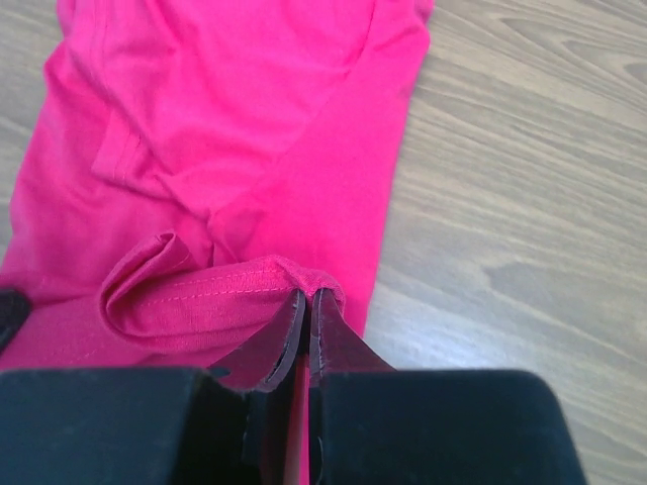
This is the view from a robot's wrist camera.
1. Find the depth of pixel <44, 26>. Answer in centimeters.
Its depth is about 24 cm.
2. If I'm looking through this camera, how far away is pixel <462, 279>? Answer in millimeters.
It's about 236 mm away.
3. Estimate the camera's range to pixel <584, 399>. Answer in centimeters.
The camera is 23 cm from pixel <584, 399>.
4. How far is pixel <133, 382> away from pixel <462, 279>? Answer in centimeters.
Roughly 22 cm in a straight line.
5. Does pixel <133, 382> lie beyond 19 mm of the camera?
Yes.
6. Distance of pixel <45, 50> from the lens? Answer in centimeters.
About 24 cm.
